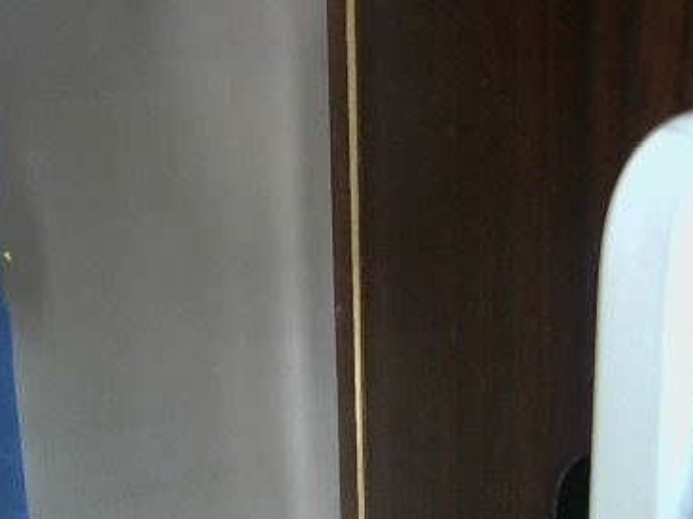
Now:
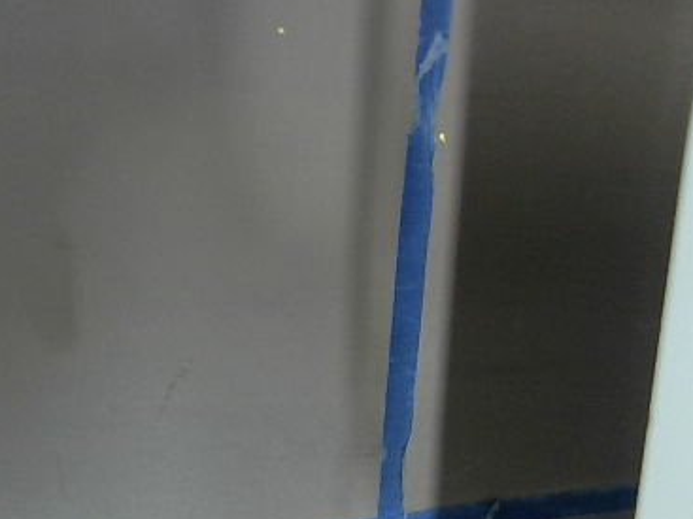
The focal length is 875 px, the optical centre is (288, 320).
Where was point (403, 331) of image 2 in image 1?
[0, 471]
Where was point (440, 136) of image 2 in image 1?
[5, 255]
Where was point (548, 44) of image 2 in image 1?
[124, 139]
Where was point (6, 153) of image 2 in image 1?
out of view
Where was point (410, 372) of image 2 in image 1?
[20, 514]
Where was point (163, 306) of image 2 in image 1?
out of view
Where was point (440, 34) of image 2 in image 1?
out of view
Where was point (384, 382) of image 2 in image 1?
out of view
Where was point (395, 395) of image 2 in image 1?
out of view
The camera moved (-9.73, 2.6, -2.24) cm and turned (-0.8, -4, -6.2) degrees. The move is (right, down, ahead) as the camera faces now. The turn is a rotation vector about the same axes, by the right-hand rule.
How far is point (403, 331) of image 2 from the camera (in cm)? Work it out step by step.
Same point in image 1: (0, 471)
Lens distortion: small
Corrected for the turn = (0, 471) rotated by (0.8, 4, 6.2) degrees = (53, 428)
Shift in x = 53 − 403 = -350 px
Pixels from centre = 53 − 288 = -235 px
Depth = (focal length × move right − pixels from centre × move ahead) / shift = (875 × (-9.73) − (-235) × (-2.24)) / (-350) = (-8513.75 − 526.4) / (-350) = -9040.15 / (-350) = 25.8 cm
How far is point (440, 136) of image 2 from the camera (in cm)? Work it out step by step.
Same point in image 1: (5, 255)
Lens distortion: small
Corrected for the turn = (5, 255) rotated by (0.8, 4, 6.2) degrees = (80, 218)
Shift in x = 80 − 440 = -360 px
Pixels from centre = 80 − 288 = -208 px
Depth = (focal length × move right − pixels from centre × move ahead) / shift = (875 × (-9.73) − (-208) × (-2.24)) / (-360) = (-8513.75 − 465.92) / (-360) = -8979.67 / (-360) = 24.9 cm
